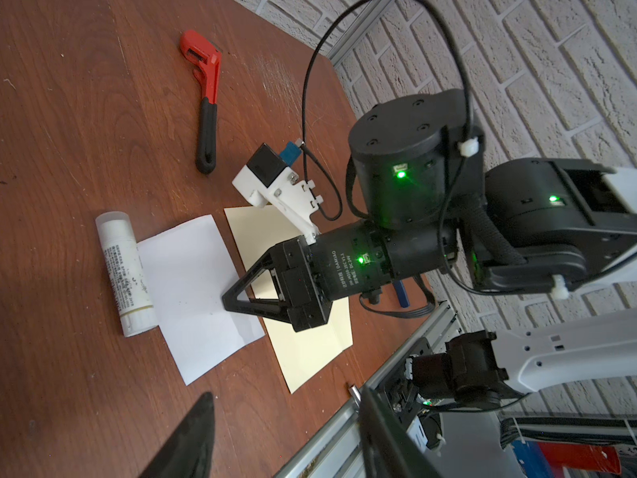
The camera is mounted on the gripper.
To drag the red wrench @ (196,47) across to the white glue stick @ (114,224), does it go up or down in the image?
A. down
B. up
A. down
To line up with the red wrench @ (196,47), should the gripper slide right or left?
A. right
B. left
B. left
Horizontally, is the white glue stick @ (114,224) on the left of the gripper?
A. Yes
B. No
A. Yes
